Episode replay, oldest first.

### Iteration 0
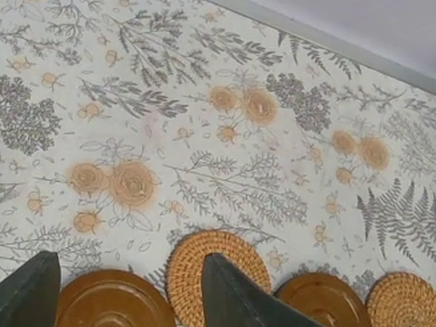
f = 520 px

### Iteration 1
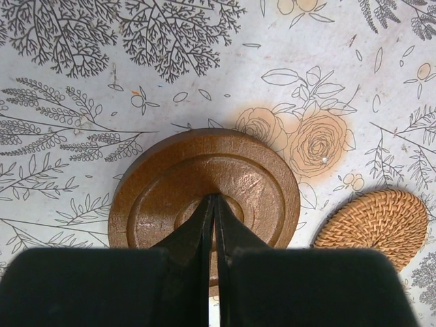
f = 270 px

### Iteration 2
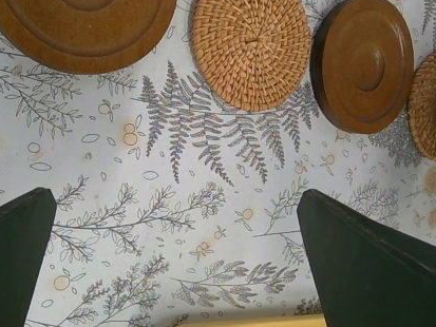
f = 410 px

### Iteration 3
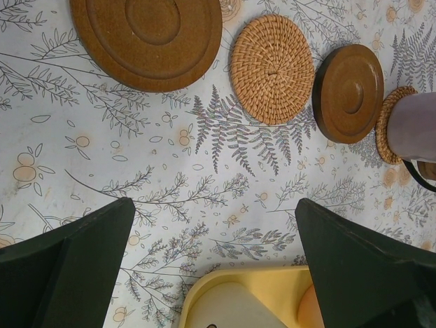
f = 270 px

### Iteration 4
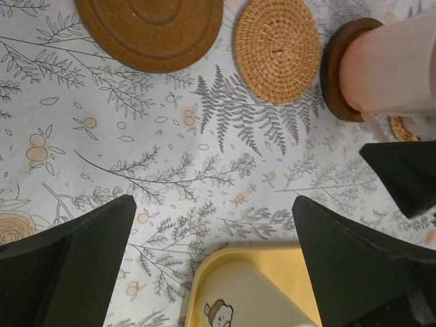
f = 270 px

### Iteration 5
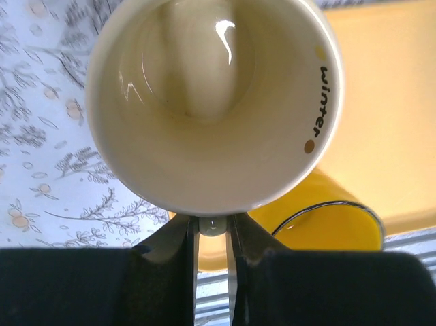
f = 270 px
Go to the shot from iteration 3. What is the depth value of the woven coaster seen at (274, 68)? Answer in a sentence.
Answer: The camera is 256 mm from the woven coaster seen at (274, 68).
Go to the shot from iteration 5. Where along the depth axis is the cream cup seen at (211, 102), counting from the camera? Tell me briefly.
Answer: 177 mm from the camera.
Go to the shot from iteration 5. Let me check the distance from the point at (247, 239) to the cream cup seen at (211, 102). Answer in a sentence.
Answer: It's about 116 mm.
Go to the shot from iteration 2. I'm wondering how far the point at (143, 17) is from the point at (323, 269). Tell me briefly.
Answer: approx 170 mm
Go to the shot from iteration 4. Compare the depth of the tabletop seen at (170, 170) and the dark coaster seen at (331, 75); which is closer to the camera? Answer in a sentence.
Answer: That's the tabletop.
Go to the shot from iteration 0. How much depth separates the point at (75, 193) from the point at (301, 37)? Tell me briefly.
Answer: Roughly 194 mm farther from the camera.
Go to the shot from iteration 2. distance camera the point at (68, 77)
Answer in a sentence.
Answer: The camera is 221 mm from the point at (68, 77).
